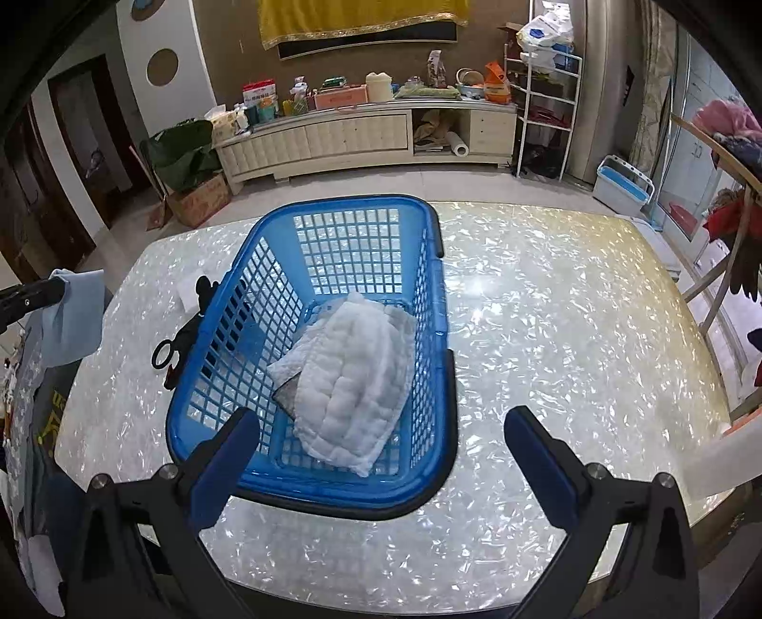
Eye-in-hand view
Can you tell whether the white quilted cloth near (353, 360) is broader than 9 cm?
Yes
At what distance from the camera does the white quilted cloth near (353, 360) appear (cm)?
Roughly 24.3 cm
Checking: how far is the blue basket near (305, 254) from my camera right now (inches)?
Roughly 12.5 in
